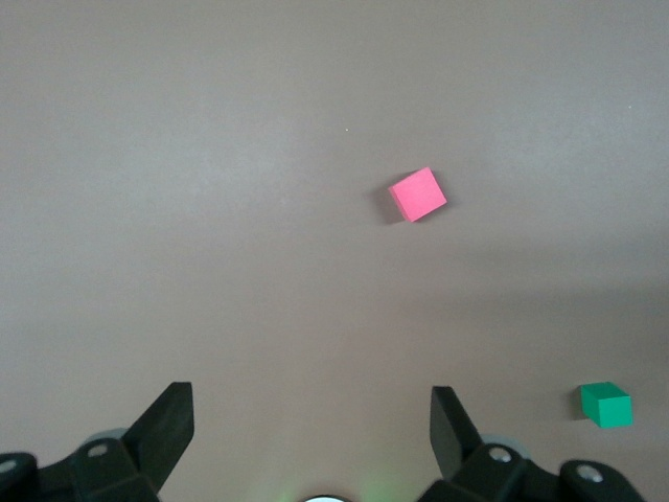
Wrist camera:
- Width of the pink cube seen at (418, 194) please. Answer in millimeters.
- approx. 69 mm
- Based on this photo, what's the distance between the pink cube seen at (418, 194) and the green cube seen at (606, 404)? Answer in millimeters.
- approx. 449 mm
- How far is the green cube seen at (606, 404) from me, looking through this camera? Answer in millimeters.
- approx. 633 mm
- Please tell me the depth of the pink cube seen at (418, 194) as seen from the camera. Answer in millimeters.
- approx. 586 mm
